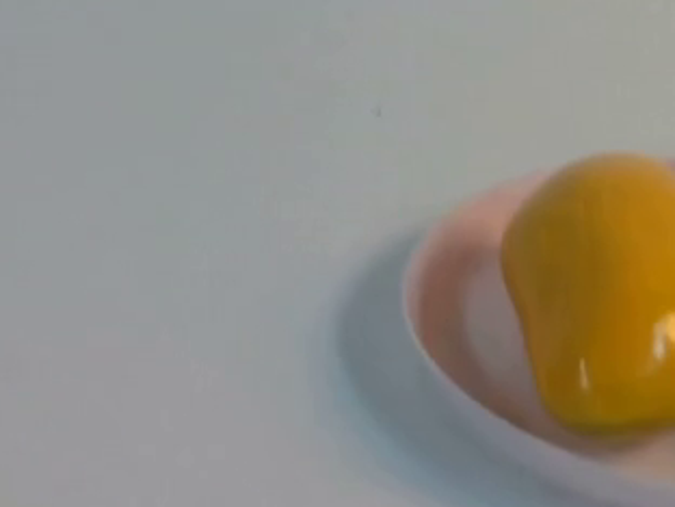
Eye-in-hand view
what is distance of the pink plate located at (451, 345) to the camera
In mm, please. Approximately 398 mm.
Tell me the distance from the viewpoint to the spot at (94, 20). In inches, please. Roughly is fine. Maybe 26 in.
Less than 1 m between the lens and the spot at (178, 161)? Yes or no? Yes.
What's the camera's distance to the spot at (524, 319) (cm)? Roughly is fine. 36 cm, roughly.
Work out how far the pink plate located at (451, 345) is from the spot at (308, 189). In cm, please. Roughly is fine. My estimate is 12 cm.
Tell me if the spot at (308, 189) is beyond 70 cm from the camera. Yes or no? No.
